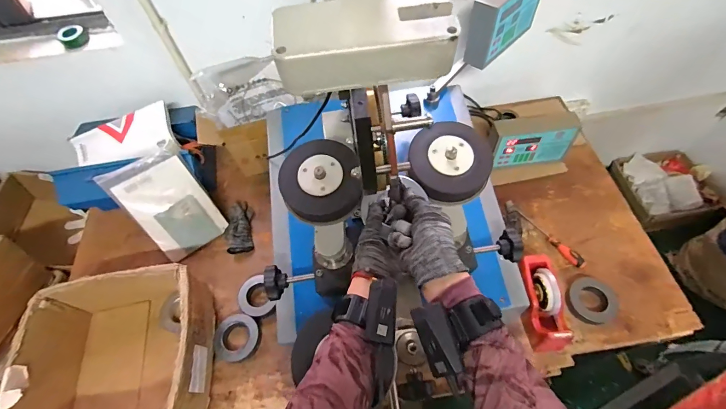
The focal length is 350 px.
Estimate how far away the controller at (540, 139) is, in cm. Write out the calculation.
Endpoints: (489, 141), (580, 129)
True span ≈ 26.0 cm
Span in the image = √((580 − 489)² + (141 − 129)²) = 92 px
Depth = focal length × true span / span in the image = 350 × 26.0 / 92 = 98.9 cm
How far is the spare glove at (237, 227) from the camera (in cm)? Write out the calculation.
Endpoints: (239, 200), (239, 253)
True span ≈ 15.1 cm
Span in the image = 253 − 200 = 53 px
Depth = focal length × true span / span in the image = 350 × 15.1 / 53 = 99.7 cm
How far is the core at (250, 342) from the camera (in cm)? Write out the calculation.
Endpoints: (237, 313), (237, 362)
True span ≈ 11.6 cm
Span in the image = 362 − 313 = 49 px
Depth = focal length × true span / span in the image = 350 × 11.6 / 49 = 82.9 cm
